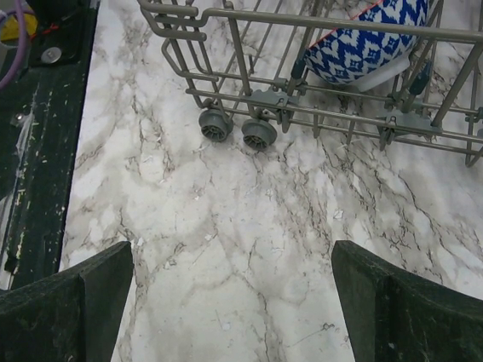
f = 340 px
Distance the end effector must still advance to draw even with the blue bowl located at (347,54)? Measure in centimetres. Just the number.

18.3

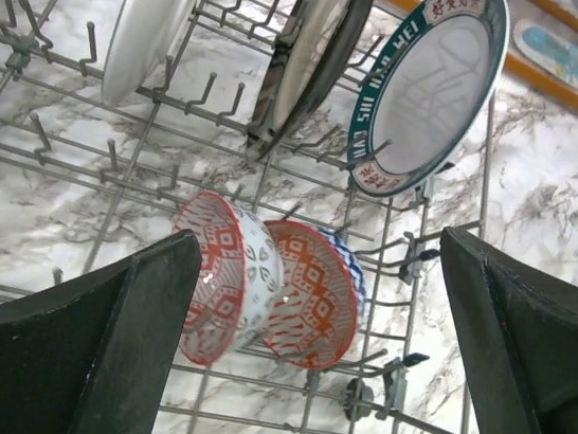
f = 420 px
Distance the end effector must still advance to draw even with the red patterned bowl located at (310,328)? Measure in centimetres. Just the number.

4.0

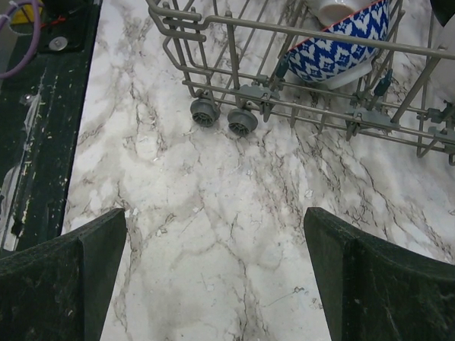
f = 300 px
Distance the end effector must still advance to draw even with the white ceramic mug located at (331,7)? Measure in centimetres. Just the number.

28.7

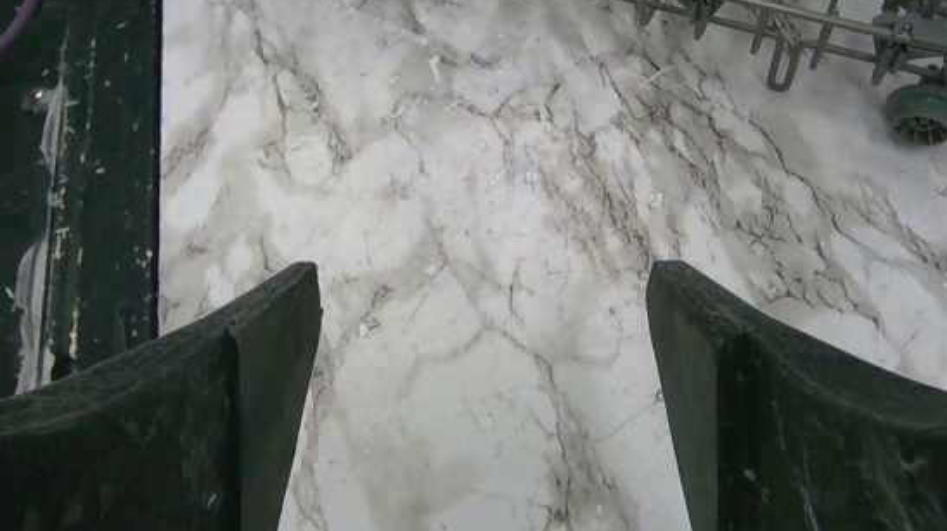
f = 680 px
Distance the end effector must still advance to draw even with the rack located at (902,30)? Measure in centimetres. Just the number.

15.2

